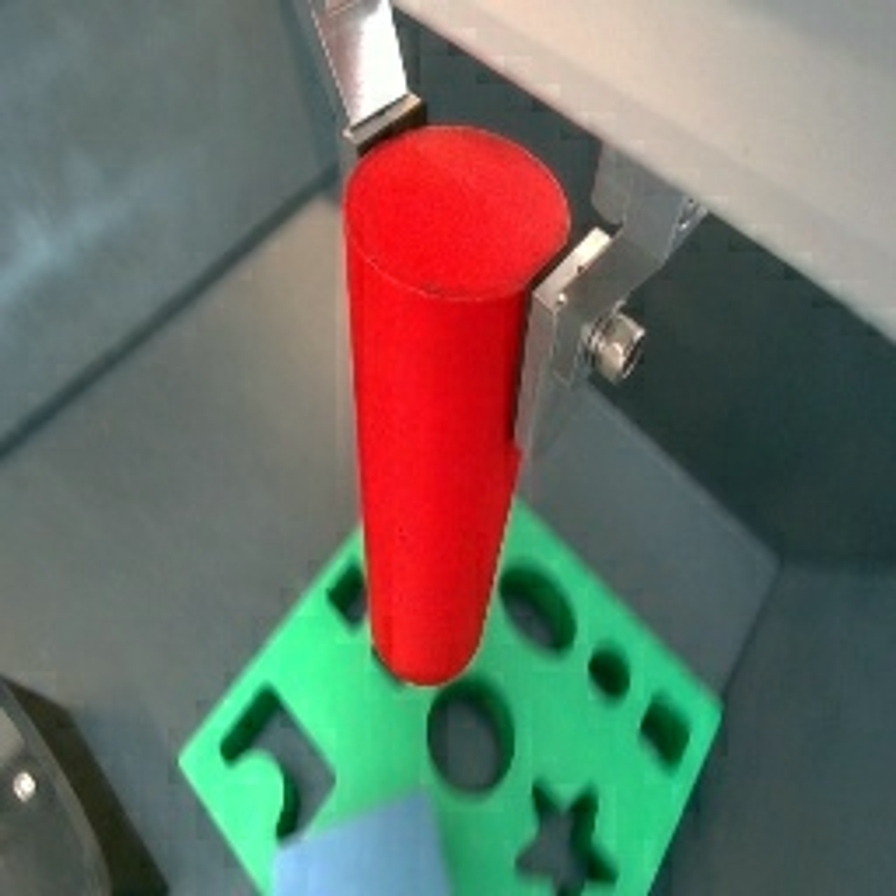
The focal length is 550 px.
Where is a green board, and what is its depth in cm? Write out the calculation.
Location: (596, 715)
Opposite edges: (222, 700), (715, 700)
Apparent size = 715 - 222 = 493 px
Real size ~ 29.8 cm
Depth = focal length * real size / apparent size = 550 * 29.8 / 493 = 33.2 cm
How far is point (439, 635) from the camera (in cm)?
19.8
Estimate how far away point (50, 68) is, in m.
0.431
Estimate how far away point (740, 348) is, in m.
0.379
